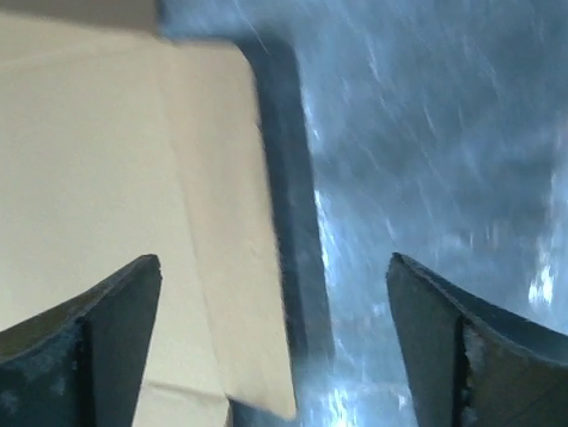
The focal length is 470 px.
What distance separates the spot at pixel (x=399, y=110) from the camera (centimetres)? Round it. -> 17 cm
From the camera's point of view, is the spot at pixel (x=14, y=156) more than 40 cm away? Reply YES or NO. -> NO
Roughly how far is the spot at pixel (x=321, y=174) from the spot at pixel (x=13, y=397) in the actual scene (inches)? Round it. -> 5 in
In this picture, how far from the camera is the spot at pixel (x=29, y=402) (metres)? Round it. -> 0.07 m
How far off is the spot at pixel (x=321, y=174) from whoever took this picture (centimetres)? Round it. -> 19 cm
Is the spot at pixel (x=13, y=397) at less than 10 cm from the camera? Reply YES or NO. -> YES
